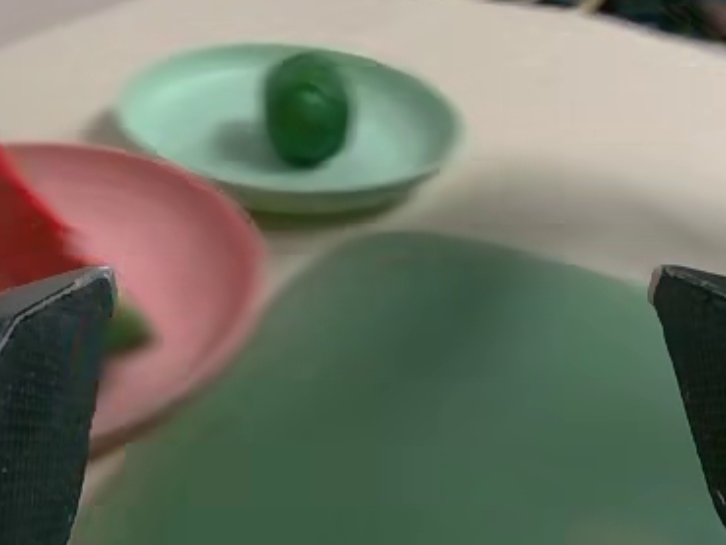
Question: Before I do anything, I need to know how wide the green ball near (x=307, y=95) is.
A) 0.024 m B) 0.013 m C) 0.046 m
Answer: C

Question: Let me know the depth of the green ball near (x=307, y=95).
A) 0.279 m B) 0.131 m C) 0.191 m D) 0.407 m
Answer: D

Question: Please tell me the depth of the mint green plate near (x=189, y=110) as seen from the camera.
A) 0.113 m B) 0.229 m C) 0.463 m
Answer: C

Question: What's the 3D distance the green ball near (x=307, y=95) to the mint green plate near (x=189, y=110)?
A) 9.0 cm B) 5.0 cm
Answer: A

